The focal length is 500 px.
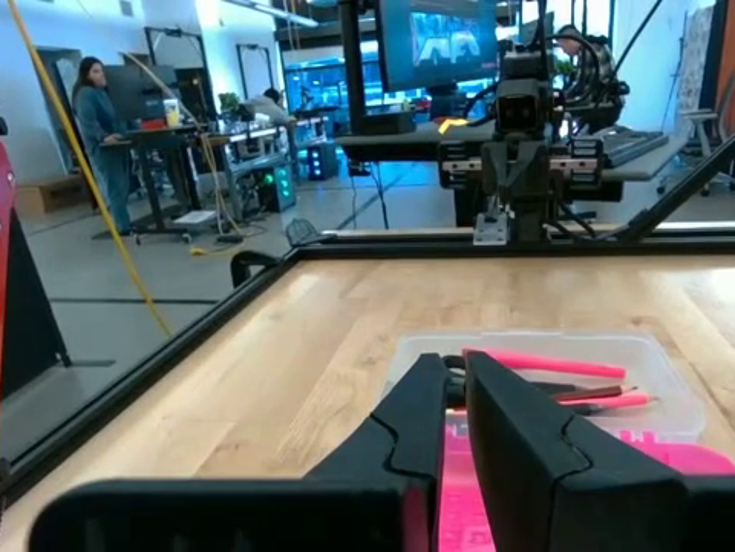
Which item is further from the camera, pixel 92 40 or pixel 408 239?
pixel 92 40

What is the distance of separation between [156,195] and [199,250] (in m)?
0.701

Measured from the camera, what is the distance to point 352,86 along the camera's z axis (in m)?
1.288

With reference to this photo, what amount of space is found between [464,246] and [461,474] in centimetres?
46.8

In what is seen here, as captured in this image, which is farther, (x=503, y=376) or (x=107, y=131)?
(x=107, y=131)

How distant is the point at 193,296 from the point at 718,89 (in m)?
4.080

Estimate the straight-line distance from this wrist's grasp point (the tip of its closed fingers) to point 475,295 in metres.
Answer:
0.516

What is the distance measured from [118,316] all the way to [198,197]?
5.830 ft

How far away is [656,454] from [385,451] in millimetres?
295

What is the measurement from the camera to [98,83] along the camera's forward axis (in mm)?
3974

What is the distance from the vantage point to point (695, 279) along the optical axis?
1.894ft

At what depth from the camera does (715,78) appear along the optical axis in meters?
3.639

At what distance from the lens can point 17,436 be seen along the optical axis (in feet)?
6.043

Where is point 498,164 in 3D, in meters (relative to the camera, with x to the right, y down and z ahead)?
(0.142, -0.120, 0.529)

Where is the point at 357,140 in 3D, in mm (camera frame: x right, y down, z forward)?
(-23, -344, 1270)

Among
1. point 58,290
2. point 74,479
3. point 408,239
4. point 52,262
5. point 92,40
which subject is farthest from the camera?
point 92,40

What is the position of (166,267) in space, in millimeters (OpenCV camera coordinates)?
(-1397, -59, 3568)

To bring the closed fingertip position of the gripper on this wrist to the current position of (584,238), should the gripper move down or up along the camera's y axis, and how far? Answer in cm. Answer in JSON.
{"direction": "up", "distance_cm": 7.6}

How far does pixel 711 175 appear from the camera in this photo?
622 mm

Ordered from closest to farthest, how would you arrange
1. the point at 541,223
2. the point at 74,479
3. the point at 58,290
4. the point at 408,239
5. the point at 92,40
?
1. the point at 74,479
2. the point at 541,223
3. the point at 408,239
4. the point at 58,290
5. the point at 92,40

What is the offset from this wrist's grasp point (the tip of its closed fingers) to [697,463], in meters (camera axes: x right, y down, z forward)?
(0.176, 0.090, 0.167)

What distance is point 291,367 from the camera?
0.492 meters

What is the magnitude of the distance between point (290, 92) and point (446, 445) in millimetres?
5171

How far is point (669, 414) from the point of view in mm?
348

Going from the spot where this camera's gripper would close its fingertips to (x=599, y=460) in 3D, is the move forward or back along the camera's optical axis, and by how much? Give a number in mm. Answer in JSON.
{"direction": "back", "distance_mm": 51}

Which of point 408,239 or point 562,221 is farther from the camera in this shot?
point 408,239

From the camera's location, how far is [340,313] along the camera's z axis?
60.0cm
